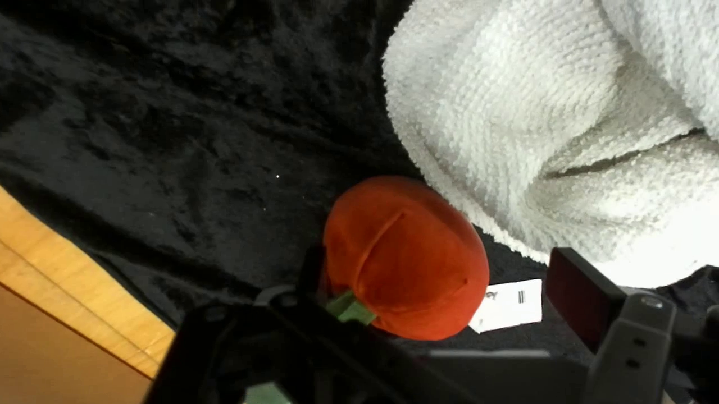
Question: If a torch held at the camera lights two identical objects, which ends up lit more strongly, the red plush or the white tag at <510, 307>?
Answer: the red plush

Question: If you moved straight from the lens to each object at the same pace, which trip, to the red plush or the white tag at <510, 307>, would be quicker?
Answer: the red plush

